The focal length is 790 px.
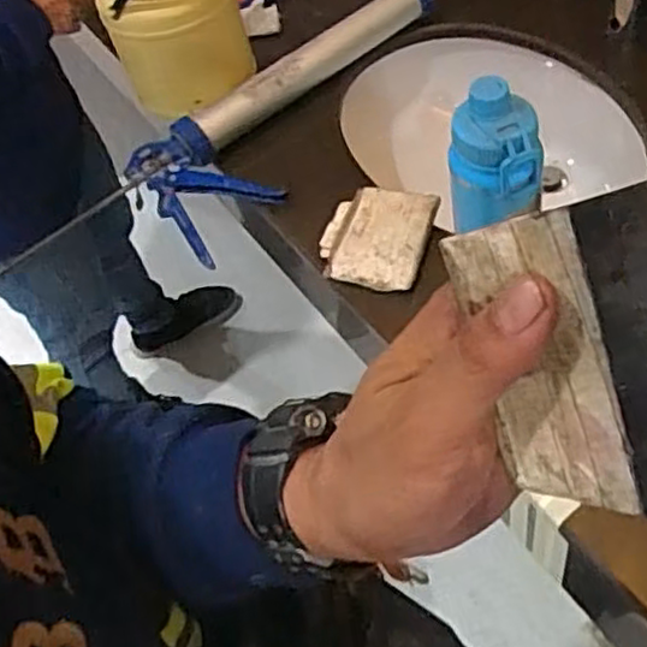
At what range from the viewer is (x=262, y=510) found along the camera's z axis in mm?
311

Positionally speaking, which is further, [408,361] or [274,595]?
[274,595]

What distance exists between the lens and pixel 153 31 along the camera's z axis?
896 millimetres

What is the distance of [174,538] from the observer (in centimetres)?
35.2

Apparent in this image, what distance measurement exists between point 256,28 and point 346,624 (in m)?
0.939

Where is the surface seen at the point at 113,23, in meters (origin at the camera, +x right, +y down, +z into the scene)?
(-0.242, -0.351, 0.903)

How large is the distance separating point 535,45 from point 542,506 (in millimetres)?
654

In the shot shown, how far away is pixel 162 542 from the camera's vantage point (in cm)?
35.8

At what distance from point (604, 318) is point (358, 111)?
3.167 ft

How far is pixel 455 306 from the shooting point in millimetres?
237

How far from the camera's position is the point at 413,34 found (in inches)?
41.93

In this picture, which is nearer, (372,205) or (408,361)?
(408,361)

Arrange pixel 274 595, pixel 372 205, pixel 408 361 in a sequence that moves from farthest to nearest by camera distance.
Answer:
pixel 372 205 → pixel 274 595 → pixel 408 361

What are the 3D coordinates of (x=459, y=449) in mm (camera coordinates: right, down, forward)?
(40, 35, 234)

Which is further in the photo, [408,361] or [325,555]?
[325,555]

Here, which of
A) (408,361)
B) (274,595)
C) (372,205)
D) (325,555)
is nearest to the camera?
(408,361)

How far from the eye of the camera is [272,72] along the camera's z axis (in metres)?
0.979

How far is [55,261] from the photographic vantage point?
1317 mm

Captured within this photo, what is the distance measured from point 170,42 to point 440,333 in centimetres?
77.7

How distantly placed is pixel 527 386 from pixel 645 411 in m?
0.035

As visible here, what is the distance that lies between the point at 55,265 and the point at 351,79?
57.4 cm

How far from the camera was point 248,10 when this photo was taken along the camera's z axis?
113.9 centimetres

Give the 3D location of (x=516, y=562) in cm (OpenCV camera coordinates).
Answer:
(34.2, 40.5, 142.5)
